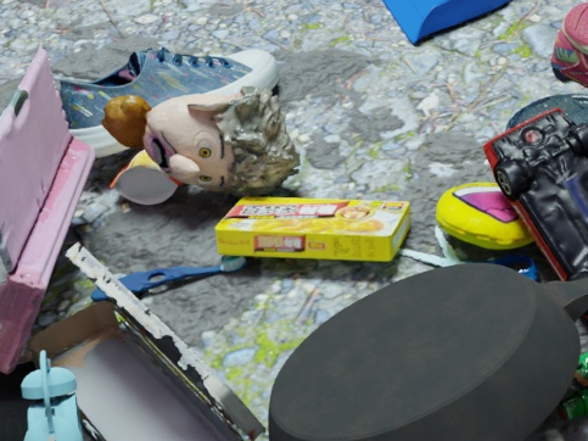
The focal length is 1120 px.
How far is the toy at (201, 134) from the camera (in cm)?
97.5
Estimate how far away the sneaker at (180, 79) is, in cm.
108.3
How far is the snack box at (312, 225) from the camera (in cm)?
94.6
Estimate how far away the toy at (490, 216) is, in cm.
92.9
